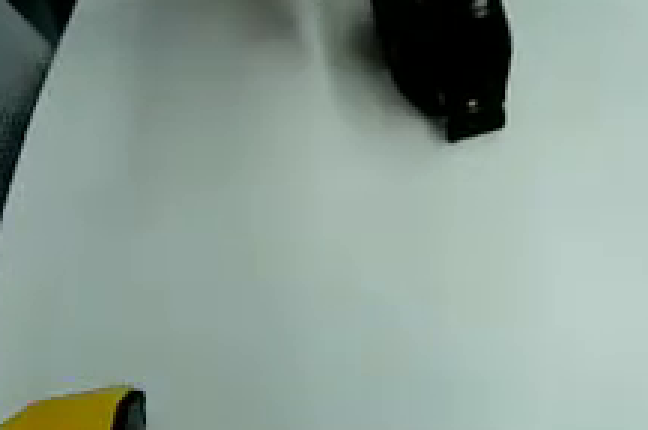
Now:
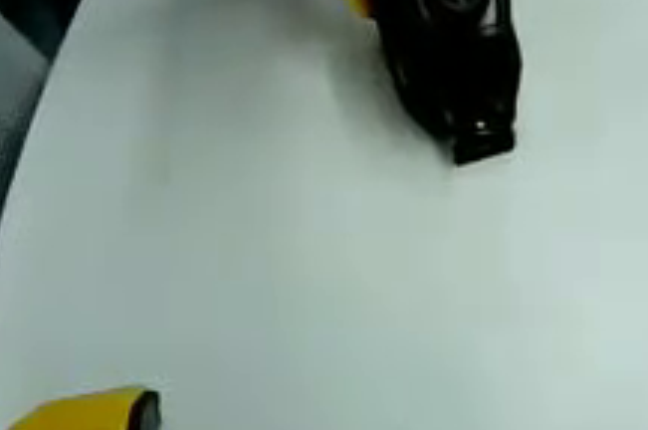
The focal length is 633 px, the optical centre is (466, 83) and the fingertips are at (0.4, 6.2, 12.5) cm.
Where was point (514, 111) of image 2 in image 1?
[504, 92]
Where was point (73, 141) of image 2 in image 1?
[73, 128]
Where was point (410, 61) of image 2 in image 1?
[402, 42]
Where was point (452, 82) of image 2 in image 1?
[443, 62]
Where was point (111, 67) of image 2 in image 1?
[111, 52]
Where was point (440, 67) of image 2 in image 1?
[431, 47]
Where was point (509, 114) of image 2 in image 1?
[499, 95]
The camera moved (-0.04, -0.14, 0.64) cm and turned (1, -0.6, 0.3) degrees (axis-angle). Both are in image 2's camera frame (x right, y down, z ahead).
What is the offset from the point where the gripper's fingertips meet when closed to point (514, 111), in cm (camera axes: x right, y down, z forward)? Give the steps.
Same point in image 1: (504, 92)
Lens distortion: small
Corrected for the turn = (504, 92) rotated by (-1, 0.6, -0.3) degrees = (511, 103)
Shift in y = 103 - 111 = -8 px, too small to triangulate
Estimated depth ≈ 23.7 cm
Right of the camera = (x - centre x) × depth / focal length = (514 - 466) × 23.7 / 633 = 1.8 cm
Down from the camera = (y - centre y) × depth / focal length = (111 - 83) × 23.7 / 633 = 1.0 cm
From the fingertips = (right, down, depth) - fingertips = (1.8, 1.0, 23.7) - (0.4, 6.2, 12.5) = (1.4, -5.2, 11.2) cm
Between the fingers? no
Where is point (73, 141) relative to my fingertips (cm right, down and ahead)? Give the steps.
Same point in image 1: (73, 128)
Lens distortion: too large to triangulate
Estimated depth ≈ 24.9 cm
Right of the camera ≈ -18.0 cm
Down from the camera ≈ 2.6 cm
From the fingertips = (right, down, depth) - fingertips = (-18.0, 2.6, 24.9) - (0.4, 6.2, 12.5) = (-18.4, -3.6, 12.4) cm
Between the fingers? no
